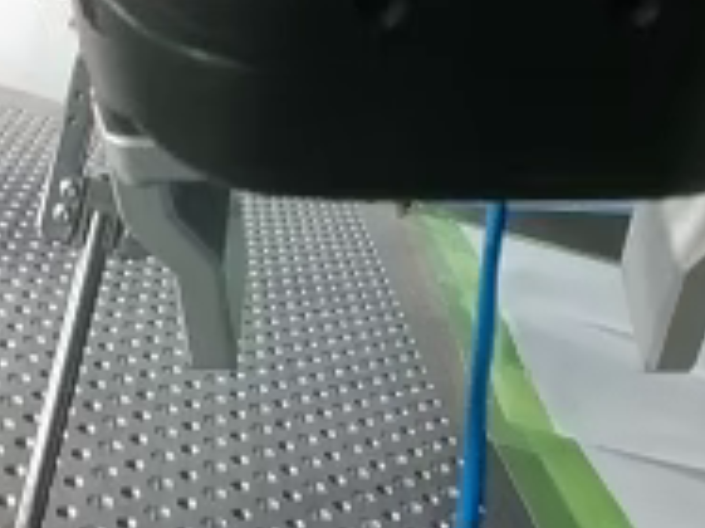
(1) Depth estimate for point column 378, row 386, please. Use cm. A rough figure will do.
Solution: It's about 56 centimeters away.
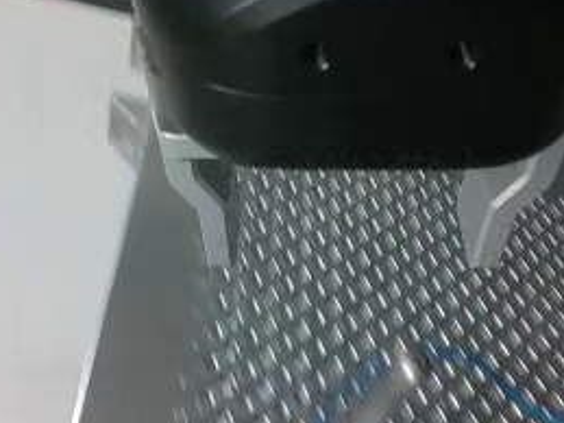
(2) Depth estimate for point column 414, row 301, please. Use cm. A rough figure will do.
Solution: It's about 42 centimeters away.
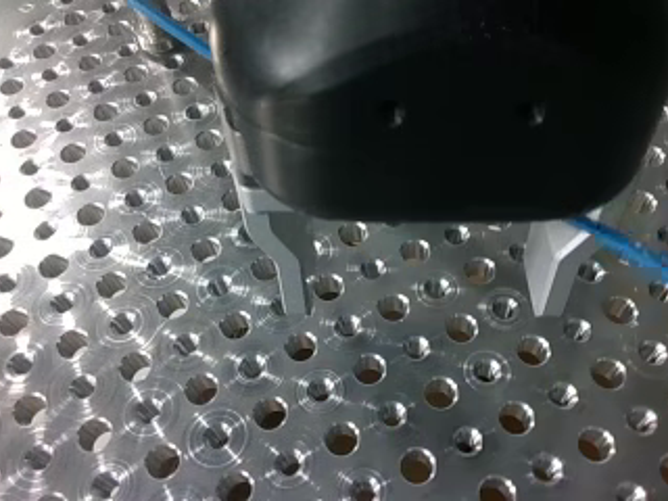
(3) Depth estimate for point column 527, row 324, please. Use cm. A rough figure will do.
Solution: It's about 17 centimeters away.
